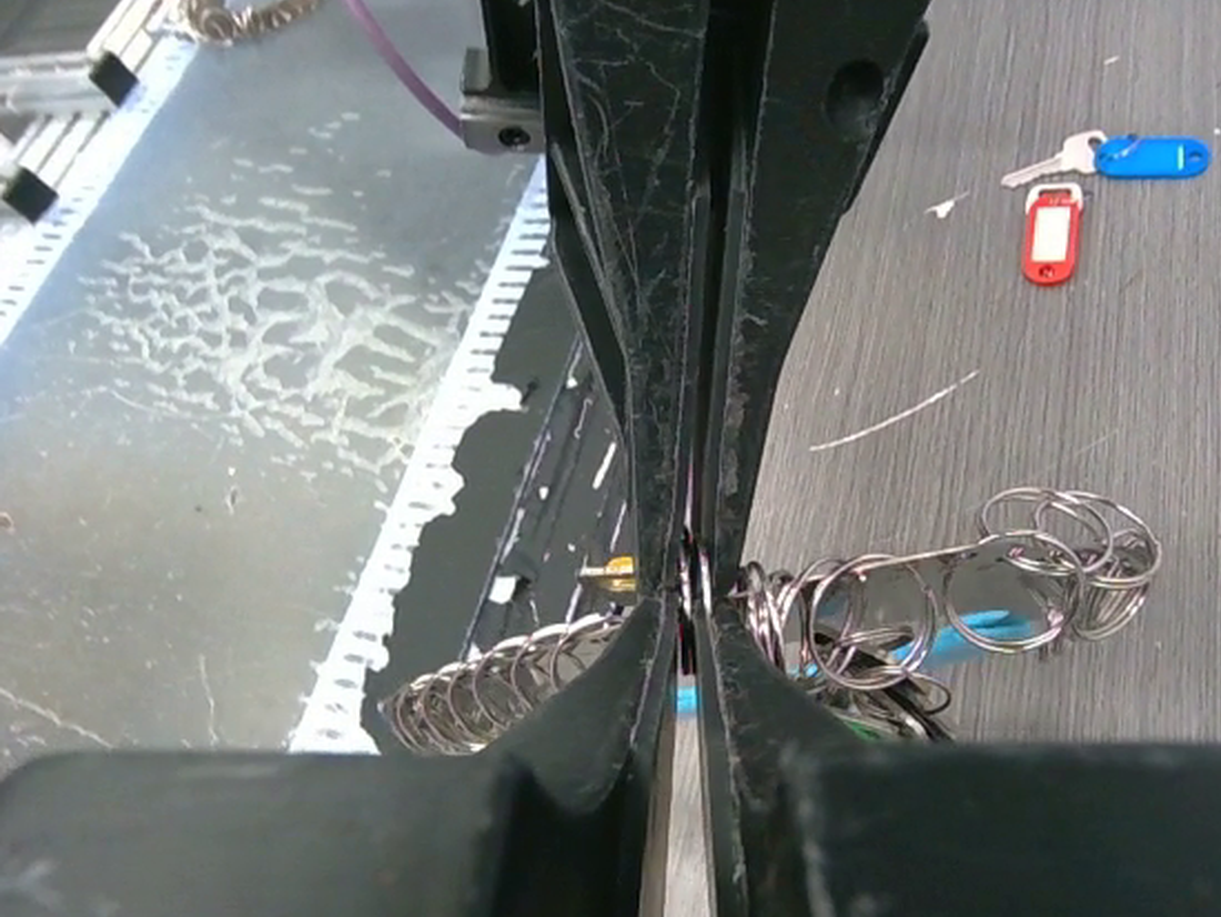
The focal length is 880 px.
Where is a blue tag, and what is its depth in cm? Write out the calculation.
Position in the image: (1126, 156)
Edges: (1095, 157), (1208, 157)
Apparent size = 1208 − 1095 = 113 px
Physical size ≈ 4.9 cm
Depth = focal length × physical size ÷ apparent size = 880 × 4.9 ÷ 113 = 38.2 cm
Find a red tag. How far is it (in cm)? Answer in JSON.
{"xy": [1053, 205], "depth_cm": 39.9}
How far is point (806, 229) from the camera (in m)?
0.122
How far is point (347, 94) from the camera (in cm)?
57.7
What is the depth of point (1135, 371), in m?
0.360
